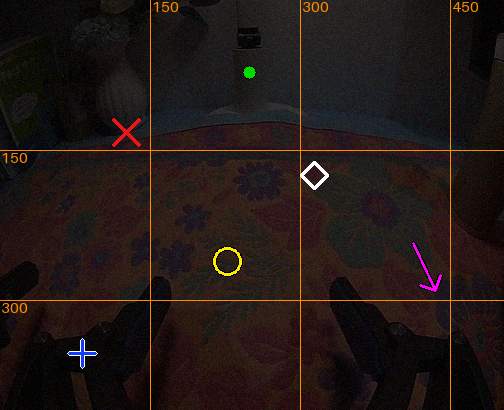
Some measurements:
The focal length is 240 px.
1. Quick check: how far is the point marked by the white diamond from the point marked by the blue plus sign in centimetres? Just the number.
22.4
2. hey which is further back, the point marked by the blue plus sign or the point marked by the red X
point marked by the red X
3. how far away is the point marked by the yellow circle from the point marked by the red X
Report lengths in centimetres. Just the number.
33.5
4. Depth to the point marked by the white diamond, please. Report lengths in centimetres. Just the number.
22.7
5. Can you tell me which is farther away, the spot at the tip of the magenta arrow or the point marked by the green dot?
point marked by the green dot
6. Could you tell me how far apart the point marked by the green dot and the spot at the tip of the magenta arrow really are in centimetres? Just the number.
32.4
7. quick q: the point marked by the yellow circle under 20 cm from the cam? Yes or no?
Yes
